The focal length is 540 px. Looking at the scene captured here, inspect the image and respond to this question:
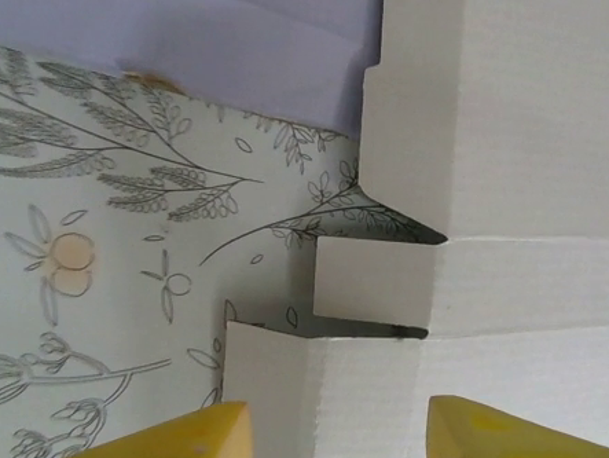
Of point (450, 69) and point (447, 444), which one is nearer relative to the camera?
point (447, 444)

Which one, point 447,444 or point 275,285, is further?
point 275,285

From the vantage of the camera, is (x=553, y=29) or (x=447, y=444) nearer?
(x=447, y=444)

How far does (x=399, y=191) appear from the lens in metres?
0.156

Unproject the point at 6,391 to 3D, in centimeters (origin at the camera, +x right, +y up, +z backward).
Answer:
(-8.0, -4.4, -14.7)

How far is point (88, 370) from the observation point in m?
0.152

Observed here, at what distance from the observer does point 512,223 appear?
0.508 feet

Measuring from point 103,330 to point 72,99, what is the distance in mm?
63

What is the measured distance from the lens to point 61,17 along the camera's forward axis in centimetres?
13.7

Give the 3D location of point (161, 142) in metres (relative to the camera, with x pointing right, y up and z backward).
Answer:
(-0.039, 0.024, -0.149)

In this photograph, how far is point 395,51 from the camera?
0.155 m

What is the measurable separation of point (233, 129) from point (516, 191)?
0.084 metres

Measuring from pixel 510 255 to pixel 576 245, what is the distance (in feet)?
0.087

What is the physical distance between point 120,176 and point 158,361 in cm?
5.4

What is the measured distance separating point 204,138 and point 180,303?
0.048m

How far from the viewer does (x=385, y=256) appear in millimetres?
155

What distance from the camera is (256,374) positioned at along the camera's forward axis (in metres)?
0.157

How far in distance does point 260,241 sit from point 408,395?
0.063 metres

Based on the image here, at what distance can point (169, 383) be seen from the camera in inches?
6.29

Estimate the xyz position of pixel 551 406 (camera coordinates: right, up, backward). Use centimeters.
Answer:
(8.1, -5.8, -17.1)

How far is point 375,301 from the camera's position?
0.516 feet
